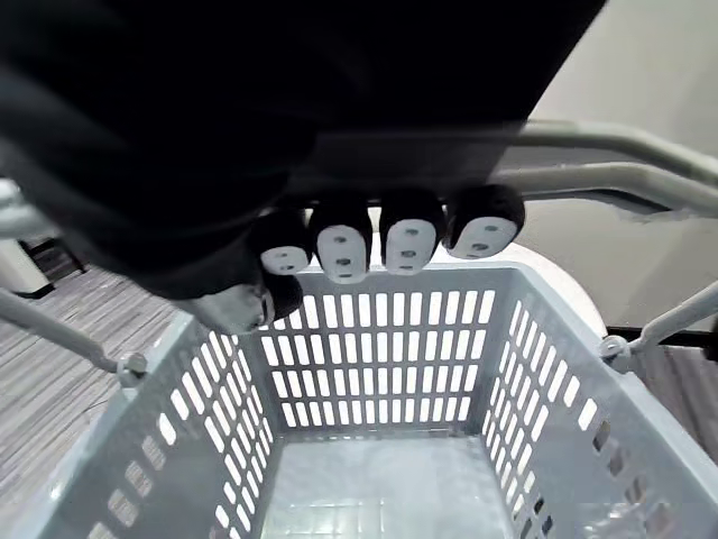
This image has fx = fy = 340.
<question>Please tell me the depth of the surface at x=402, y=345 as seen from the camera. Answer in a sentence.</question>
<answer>Relative to the camera, the surface at x=402, y=345 sits at a depth of 30.2 centimeters.</answer>
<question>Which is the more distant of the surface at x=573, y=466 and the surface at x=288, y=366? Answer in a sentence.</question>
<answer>Looking at the surface at x=573, y=466 and the surface at x=288, y=366, the one further back is the surface at x=288, y=366.</answer>
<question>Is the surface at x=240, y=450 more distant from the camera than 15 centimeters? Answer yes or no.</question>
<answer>yes</answer>
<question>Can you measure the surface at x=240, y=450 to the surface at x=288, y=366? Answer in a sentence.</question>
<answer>The estimated distance from the surface at x=288, y=366 to the surface at x=240, y=450 is 8.4 centimeters.</answer>
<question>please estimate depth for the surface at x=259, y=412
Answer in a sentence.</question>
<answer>From where the picture was taken, the surface at x=259, y=412 is about 32.4 centimeters away.</answer>
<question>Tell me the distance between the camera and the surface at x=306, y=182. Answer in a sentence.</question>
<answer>Relative to the camera, the surface at x=306, y=182 sits at a depth of 7.8 centimeters.</answer>
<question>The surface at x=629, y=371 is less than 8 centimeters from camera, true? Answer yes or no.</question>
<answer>no</answer>
